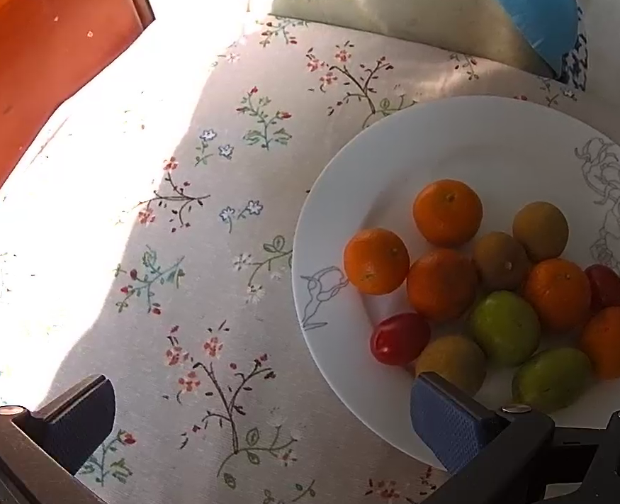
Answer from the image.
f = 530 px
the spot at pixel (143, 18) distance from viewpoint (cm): 39.2
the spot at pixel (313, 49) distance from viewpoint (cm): 33.2
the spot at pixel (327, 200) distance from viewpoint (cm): 26.1
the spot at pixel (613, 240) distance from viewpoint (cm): 24.1
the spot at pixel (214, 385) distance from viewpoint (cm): 23.2
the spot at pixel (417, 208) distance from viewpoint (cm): 24.4
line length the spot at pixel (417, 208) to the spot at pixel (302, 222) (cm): 5.6
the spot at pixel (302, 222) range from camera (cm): 25.5
